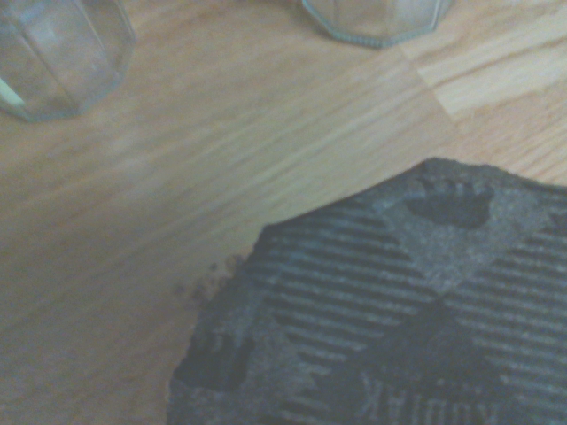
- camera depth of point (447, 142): 8.6 in
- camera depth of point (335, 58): 9.3 in
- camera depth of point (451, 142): 8.6 in
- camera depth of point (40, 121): 9.0 in
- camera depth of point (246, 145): 8.7 in
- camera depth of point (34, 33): 7.5 in
